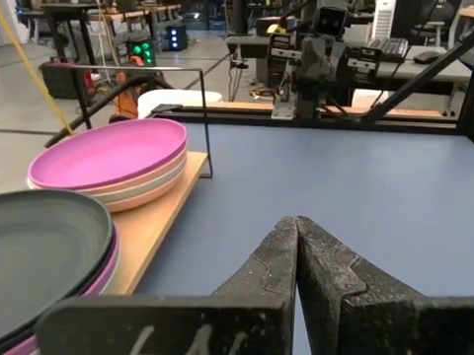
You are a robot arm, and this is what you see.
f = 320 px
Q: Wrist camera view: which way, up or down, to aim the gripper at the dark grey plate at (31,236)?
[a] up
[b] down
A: b
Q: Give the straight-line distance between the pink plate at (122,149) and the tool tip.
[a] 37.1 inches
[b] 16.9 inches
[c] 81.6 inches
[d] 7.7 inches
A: b
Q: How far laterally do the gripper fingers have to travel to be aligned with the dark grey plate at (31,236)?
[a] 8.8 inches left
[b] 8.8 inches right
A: a
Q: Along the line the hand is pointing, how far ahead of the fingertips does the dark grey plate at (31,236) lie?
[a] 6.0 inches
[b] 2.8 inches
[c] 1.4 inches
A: a
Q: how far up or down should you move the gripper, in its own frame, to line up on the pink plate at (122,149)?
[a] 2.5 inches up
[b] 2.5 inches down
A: b
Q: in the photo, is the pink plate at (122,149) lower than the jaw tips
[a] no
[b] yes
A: a
